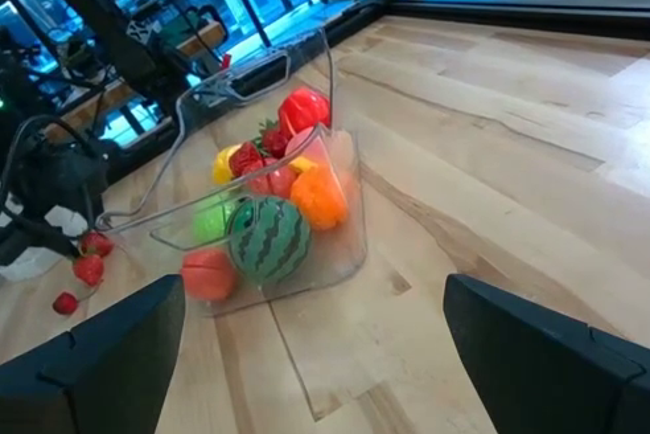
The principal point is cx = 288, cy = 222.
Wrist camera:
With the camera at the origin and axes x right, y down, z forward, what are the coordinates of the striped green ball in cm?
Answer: (-1.2, 1.5, 28.8)
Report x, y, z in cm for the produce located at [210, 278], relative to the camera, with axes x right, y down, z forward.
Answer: (-5.6, 4.2, 31.7)
